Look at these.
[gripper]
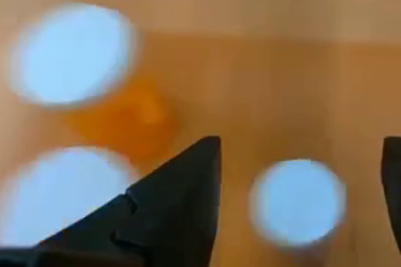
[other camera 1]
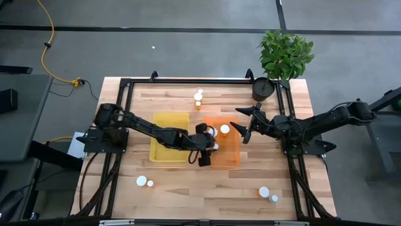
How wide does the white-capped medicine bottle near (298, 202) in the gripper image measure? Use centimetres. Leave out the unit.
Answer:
2.8
